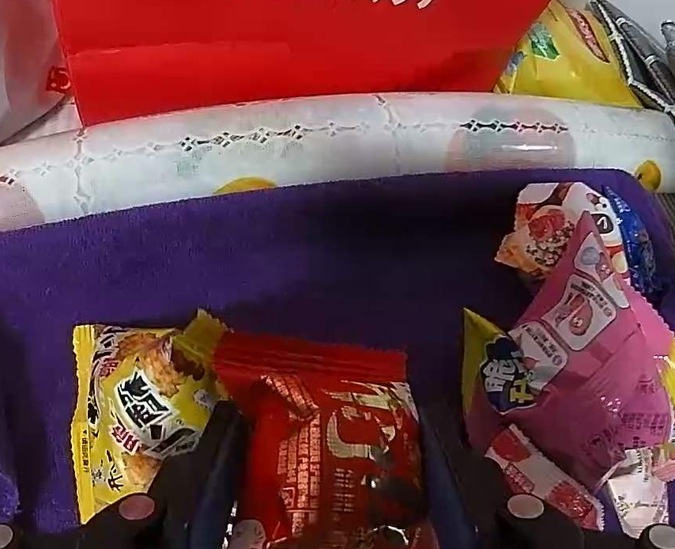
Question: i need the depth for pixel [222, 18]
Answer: About 0.178 metres.

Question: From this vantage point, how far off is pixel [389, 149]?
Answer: About 0.192 metres.

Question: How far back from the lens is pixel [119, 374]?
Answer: About 0.114 metres.

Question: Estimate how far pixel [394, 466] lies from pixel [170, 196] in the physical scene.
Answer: About 0.119 metres.

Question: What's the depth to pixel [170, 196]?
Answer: About 0.164 metres.

